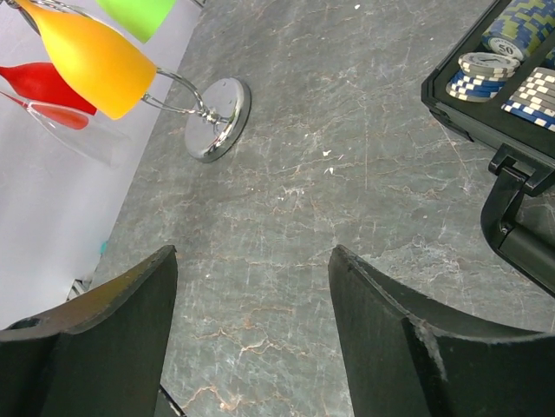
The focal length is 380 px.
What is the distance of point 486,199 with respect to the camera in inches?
11.90

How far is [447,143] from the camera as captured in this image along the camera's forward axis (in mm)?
339

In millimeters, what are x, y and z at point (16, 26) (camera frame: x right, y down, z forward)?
(-484, -338, 665)

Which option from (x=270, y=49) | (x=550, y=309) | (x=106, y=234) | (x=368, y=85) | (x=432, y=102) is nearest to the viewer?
(x=550, y=309)

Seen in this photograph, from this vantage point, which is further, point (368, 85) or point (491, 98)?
point (368, 85)

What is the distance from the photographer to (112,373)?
79 mm

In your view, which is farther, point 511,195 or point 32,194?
point 32,194

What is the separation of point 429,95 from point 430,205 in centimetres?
9.2

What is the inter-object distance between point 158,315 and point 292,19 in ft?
1.829

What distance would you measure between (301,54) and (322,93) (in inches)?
3.71

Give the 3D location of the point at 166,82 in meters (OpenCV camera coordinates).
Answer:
(-0.257, -0.291, 0.856)

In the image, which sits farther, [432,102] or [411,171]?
[411,171]

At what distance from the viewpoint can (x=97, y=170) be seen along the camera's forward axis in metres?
0.805

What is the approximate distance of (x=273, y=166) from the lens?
0.488 m

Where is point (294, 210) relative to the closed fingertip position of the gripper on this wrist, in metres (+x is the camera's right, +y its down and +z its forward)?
(0.029, -0.015, 0.288)

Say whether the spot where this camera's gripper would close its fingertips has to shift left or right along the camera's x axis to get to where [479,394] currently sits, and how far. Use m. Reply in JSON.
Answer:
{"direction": "right", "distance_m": 0.040}

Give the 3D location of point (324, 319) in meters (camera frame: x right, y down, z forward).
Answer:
(0.045, 0.107, 0.363)

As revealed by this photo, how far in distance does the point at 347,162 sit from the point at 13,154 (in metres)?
0.656

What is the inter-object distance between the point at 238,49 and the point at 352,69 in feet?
0.916

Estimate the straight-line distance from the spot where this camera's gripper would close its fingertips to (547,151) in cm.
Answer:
20.3

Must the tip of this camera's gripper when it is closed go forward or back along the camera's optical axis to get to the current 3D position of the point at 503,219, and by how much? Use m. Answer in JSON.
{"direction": "forward", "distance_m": 0.117}

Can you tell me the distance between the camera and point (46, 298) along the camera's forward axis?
784 millimetres

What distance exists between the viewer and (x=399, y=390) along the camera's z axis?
0.078 meters

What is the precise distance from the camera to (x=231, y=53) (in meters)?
0.667

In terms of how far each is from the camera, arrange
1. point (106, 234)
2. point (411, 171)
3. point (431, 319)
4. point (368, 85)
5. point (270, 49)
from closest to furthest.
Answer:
point (431, 319) < point (411, 171) < point (368, 85) < point (270, 49) < point (106, 234)

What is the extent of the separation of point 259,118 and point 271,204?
14.8 cm

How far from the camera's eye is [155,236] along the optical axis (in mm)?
638
